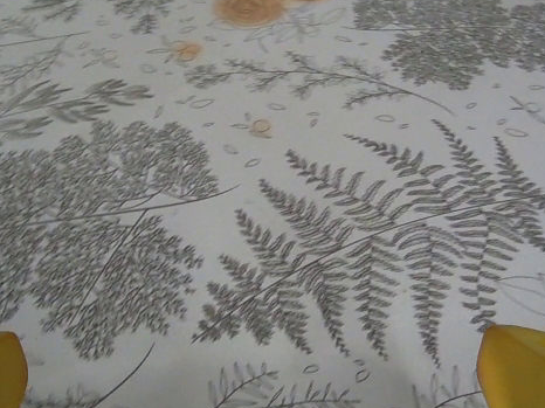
<question>How far back from the lens is the point at (38, 309) in meters? Just the number.</question>
<answer>0.162</answer>
<question>Determine whether the point at (170, 291) or the point at (245, 39) is closer to the camera.</question>
<answer>point at (170, 291)</answer>
<question>Work out which of the point at (400, 177) and the point at (235, 305) is closer to the camera.</question>
<answer>point at (235, 305)</answer>
